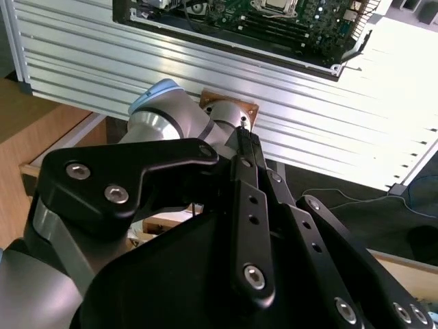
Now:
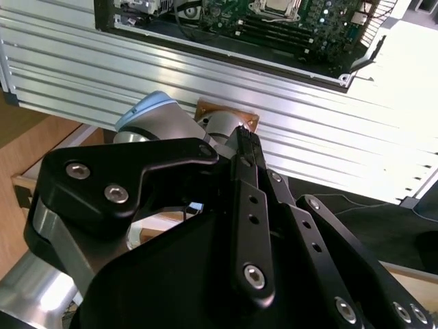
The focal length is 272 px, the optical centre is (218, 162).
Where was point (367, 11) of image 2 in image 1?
[357, 9]
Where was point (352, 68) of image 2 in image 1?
[343, 59]
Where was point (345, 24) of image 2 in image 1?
[338, 20]
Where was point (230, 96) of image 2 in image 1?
[232, 87]
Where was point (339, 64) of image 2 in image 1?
[331, 56]
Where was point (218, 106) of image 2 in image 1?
[221, 96]
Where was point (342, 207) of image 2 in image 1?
[338, 201]
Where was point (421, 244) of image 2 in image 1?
[413, 238]
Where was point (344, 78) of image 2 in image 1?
[335, 68]
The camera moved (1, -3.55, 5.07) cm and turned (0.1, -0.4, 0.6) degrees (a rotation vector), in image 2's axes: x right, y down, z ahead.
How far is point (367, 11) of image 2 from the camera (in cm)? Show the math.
Match in image 1: (357, 9)
Lens distortion: small
Corrected for the turn = (357, 9) rotated by (-0.1, 0.4, -0.6) degrees = (358, 8)
Shift in x = 358 - 367 = -9 px, too small to triangulate
Depth ~ 47.3 cm
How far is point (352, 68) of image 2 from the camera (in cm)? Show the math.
Match in image 1: (343, 59)
Lens distortion: small
Corrected for the turn = (343, 59) rotated by (-0.1, 0.4, -0.6) degrees = (344, 58)
Shift in y = 58 - 68 = -10 px
Pixels from centre = 58 - 162 = -104 px
Depth = (focal length * move down - pixels from centre * move ahead) / shift = (272 * (-3.55) - (-104) * 5.07) / (-10) = (-965.6 - (-527.28)) / (-10) = -438.32 / (-10) = 43.8 cm
